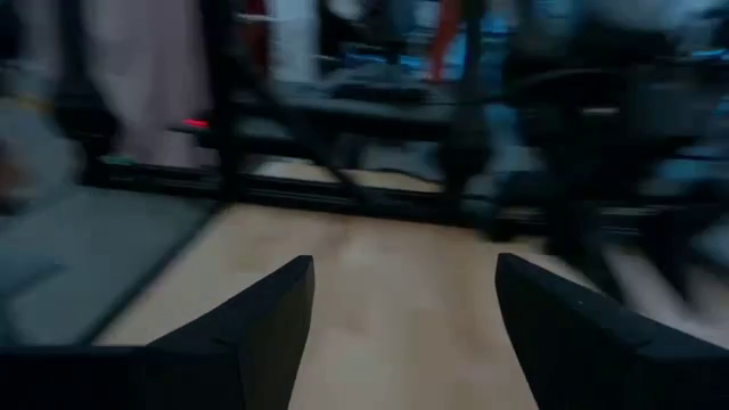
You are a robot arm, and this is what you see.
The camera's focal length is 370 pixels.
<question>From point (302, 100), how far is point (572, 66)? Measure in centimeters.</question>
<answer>69.4 centimeters</answer>
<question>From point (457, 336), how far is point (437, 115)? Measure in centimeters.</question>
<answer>58.1 centimeters</answer>
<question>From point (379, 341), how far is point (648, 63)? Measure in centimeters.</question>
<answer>32.4 centimeters</answer>
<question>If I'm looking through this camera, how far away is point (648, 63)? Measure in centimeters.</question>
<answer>25.4 centimeters</answer>
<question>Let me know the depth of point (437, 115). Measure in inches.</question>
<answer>33.4 inches</answer>
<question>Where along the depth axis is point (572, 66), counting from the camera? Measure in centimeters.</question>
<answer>29.0 centimeters</answer>
